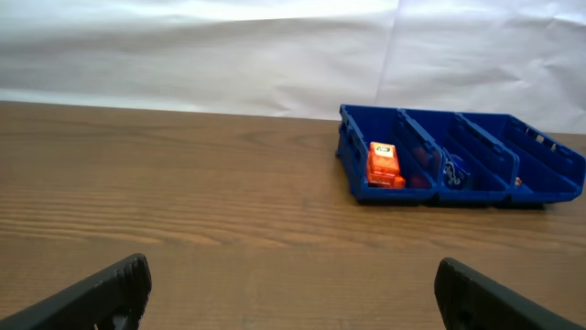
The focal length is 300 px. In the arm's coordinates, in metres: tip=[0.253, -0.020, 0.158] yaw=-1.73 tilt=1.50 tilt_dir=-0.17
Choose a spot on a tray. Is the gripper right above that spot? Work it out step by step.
Tray: pixel (366, 192)
Going straight down, the gripper lands: below the picture
Error right in the picture ≈ 0.097 m
Error up in the picture ≈ 0.242 m
Picture right, in the arm's axes = (cos(yaw), sin(yaw)) = (cos(-1.73), sin(-1.73)) = (-0.159, -0.987)
Picture up, in the arm's axes = (-sin(yaw), cos(yaw)) = (0.987, -0.159)
Move = error right × picture right + error up × picture up = 0.097 × (-0.159, -0.987) + 0.242 × (0.987, -0.159) = (0.223, -0.134) m
Target = tip + move = (0.253, -0.020) + (0.223, -0.134) = (0.476, -0.154) m
Distance to move = √(0.223² + (-0.134)²) = 0.260 m
Lined up (within 0.02 m)? 0.260 ≥ 0.02, so no
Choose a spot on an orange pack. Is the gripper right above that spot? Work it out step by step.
Orange pack: pixel (385, 163)
Going straight down, the gripper lands: below the picture
Error right in the picture ≈ 0.127 m
Error up in the picture ≈ 0.294 m
Picture right, in the arm's axes = (cos(yaw), sin(yaw)) = (cos(-1.73), sin(-1.73)) = (-0.159, -0.987)
Picture up, in the arm's axes = (-sin(yaw), cos(yaw)) = (0.987, -0.159)
Move = error right × picture right + error up × picture up = 0.127 × (-0.159, -0.987) + 0.294 × (0.987, -0.159) = (0.270, -0.172) m
Target = tip + move = (0.253, -0.020) + (0.270, -0.172) = (0.523, -0.192) m
Distance to move = √(0.270² + (-0.172)²) = 0.320 m
Lined up (within 0.02 m)? 0.320 ≥ 0.02, so no
